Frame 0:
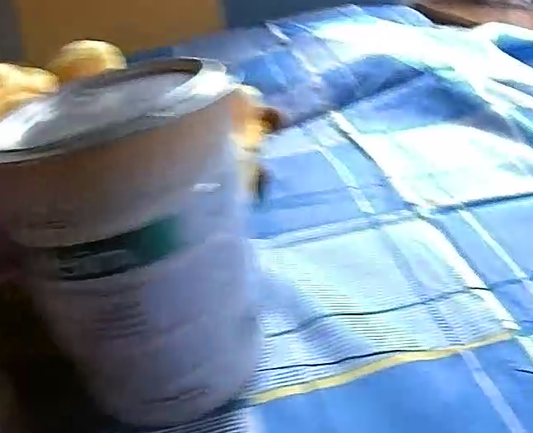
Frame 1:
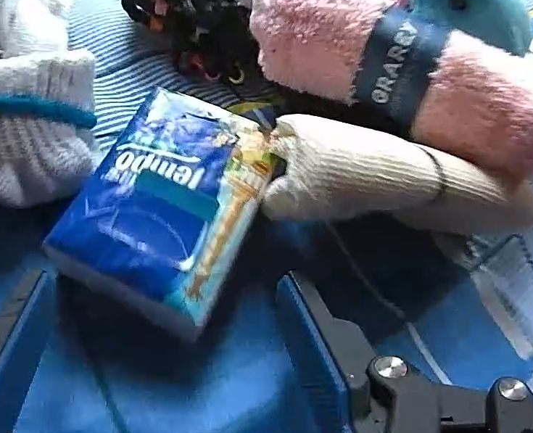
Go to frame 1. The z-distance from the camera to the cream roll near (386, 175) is 4.8 inches.
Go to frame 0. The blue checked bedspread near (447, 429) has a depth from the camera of 9.1 inches.
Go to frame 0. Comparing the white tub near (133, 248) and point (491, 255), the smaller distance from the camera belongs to the white tub near (133, 248).
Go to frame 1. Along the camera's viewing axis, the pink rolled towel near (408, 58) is 5.6 inches out.
